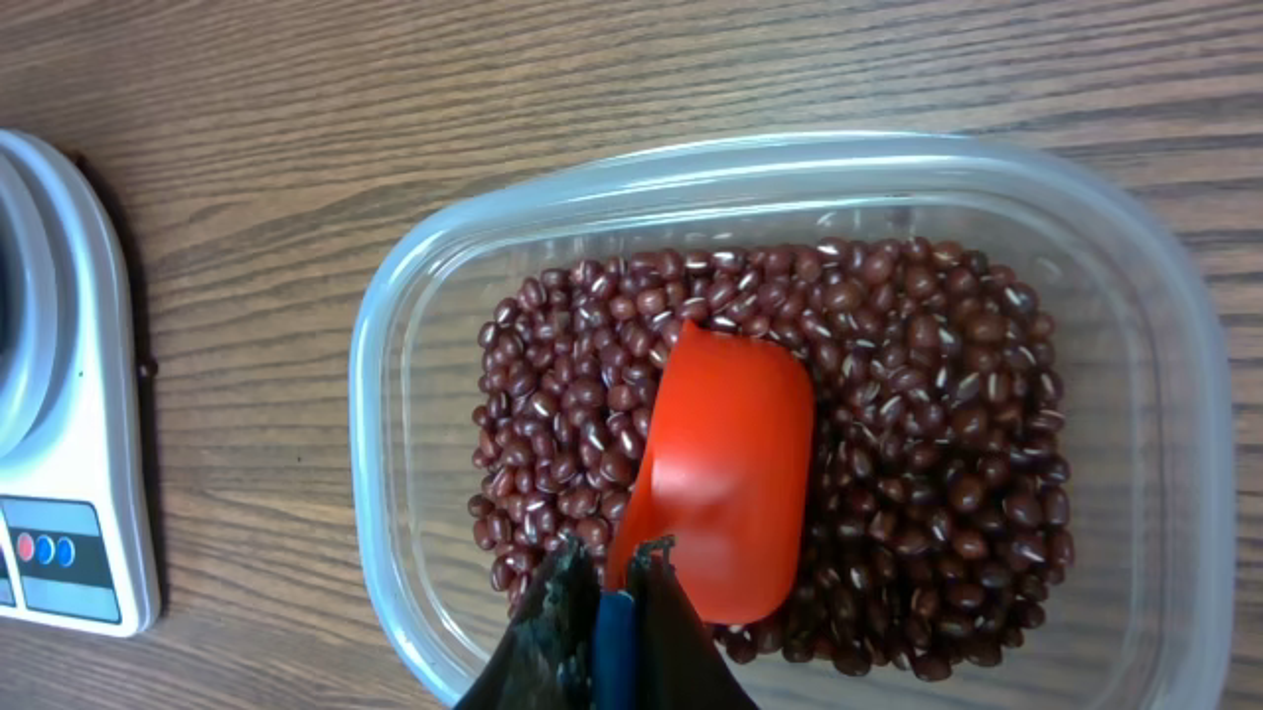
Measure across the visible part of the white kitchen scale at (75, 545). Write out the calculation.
Real size ≈ 19.8 cm
Edges: (79, 172), (79, 630)
Apparent size = 630 - 172 = 458 px
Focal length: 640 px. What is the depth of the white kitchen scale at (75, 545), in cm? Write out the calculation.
Distance from the camera = focal length · real size / apparent size = 640 · 19.8 / 458 = 27.7 cm
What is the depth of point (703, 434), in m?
0.119
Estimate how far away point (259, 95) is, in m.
0.248
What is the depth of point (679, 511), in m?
0.116
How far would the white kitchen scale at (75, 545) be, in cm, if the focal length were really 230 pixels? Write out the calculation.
Distance from the camera = focal length · real size / apparent size = 230 · 19.8 / 458 = 9.9 cm
